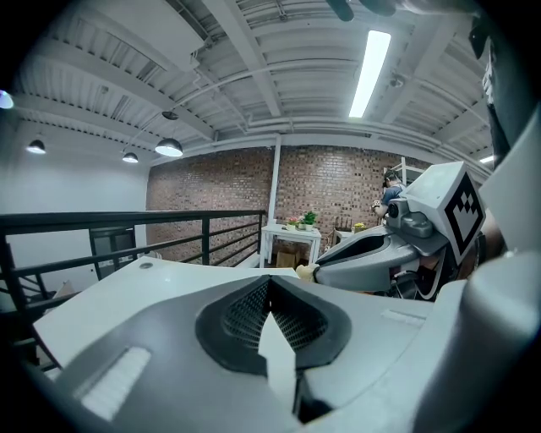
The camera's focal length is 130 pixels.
How far from point (230,181) is point (177,187)?
A: 3.10 m
B: 2.14 m
C: 1.48 m
Answer:
B
From the camera, how far is the pale nub near (304,272)?
A: 0.08 m
B: 0.14 m
Answer:
B
What's the distance to point (187,231) from the camera position?
A: 2.33 m
B: 3.47 m
Answer:
B
How far from the camera would you say point (362,209) is?
A: 2.10 m
B: 0.99 m
Answer:
A
Find the distance between point (202,180) and the camera.
A: 6.06 m
B: 1.71 m
C: 3.22 m
D: 0.90 m
Answer:
C
I want to know how far point (346,204) is from the camera.
A: 2.19 m
B: 1.02 m
Answer:
A
How far is point (346,204) away from the pale nub near (304,272)?
A: 1.41 m
B: 4.36 m
C: 0.80 m
D: 2.48 m
Answer:
D
